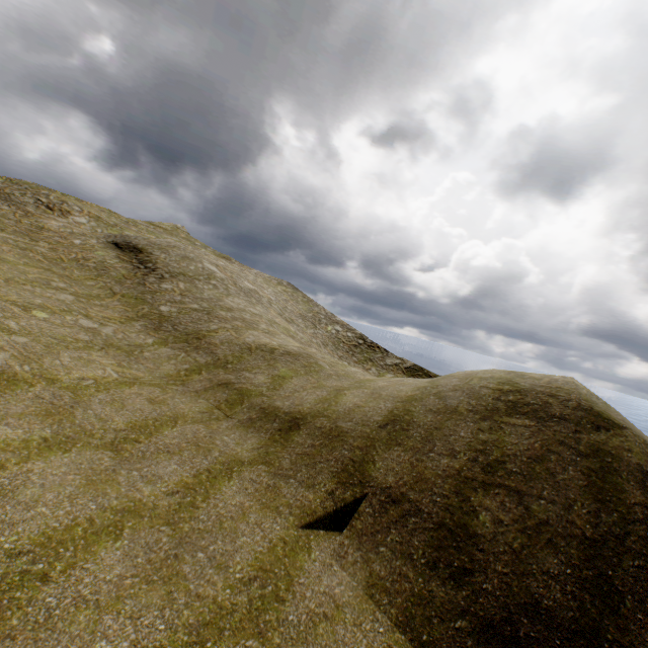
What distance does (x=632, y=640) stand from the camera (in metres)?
6.49

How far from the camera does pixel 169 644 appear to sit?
5.55 meters

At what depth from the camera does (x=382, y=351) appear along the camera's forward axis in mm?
40375

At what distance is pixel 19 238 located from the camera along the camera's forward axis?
2184 cm

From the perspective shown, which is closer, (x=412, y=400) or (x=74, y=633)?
(x=74, y=633)

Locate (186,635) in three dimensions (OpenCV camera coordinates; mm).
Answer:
(-2435, 5525, 5750)

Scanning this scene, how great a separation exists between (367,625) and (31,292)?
1906 cm

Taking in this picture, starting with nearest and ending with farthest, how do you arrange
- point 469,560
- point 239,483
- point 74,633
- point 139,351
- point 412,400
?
point 74,633
point 469,560
point 239,483
point 412,400
point 139,351

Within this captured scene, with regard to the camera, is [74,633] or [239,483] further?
[239,483]

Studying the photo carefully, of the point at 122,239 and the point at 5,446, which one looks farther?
the point at 122,239

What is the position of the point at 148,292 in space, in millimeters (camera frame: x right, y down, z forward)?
(-11742, -2132, 21656)

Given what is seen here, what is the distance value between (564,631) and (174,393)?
13.3 m

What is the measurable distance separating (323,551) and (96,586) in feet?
15.3

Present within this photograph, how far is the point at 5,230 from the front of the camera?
21.9 metres

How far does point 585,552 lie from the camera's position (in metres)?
7.73

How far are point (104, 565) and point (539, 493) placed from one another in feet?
34.6

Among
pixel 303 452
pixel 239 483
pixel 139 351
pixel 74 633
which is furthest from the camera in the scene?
pixel 139 351

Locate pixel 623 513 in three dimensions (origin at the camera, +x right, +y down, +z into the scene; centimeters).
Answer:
(779, 494, 844)

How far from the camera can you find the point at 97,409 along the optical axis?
10.4m

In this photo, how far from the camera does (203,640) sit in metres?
5.75

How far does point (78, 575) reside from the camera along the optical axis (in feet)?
19.6

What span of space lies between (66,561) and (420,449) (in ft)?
30.2

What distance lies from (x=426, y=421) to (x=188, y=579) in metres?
8.46
